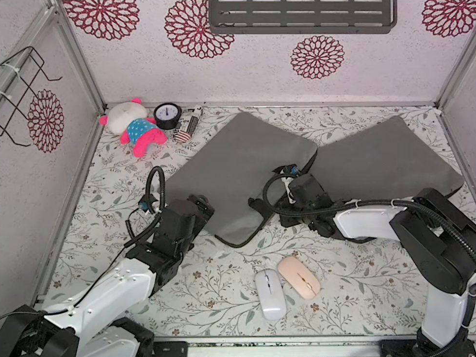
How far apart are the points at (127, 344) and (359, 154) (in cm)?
75.0
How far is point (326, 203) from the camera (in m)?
0.770
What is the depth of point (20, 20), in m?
0.864
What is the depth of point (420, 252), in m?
0.520
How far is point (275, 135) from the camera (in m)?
1.137
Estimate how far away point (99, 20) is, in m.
1.031
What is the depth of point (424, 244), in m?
0.504
